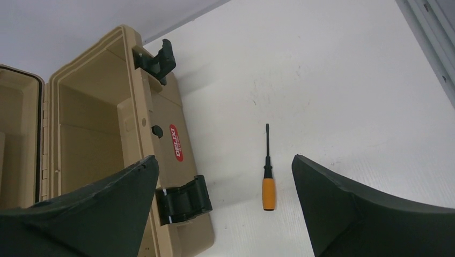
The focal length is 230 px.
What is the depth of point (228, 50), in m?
0.533
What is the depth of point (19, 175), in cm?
40.2
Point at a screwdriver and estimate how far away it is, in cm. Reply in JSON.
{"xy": [268, 181], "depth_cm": 40.7}
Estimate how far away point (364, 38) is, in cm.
41.6
